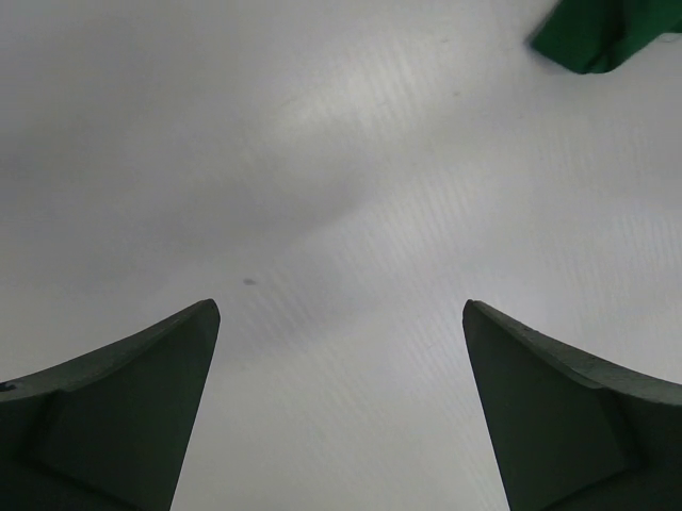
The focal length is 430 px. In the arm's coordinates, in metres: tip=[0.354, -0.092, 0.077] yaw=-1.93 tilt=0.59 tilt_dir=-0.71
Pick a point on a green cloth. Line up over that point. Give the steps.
Green cloth: at (590, 36)
Spot straight below the gripper: (307, 255)
Gap right in the image ≈ 0.125 m
Gap up in the image ≈ 0.098 m
Image right, in the arm's axes = (cos(yaw), sin(yaw)) = (cos(-1.93), sin(-1.93)) = (-0.352, -0.936)
Image up, in the arm's axes = (-sin(yaw), cos(yaw)) = (0.936, -0.352)
Move = gap right × image right + gap up × image up = 0.125 × (-0.352, -0.936) + 0.098 × (0.936, -0.352) = (0.048, -0.151) m
Goal = tip + move = (0.354, -0.092) + (0.048, -0.151) = (0.402, -0.243) m
Length of the move = √(0.048² + (-0.151)²) = 0.158 m
Lined up before the move (within 0.02 m)? 0.158 ≥ 0.02, so no
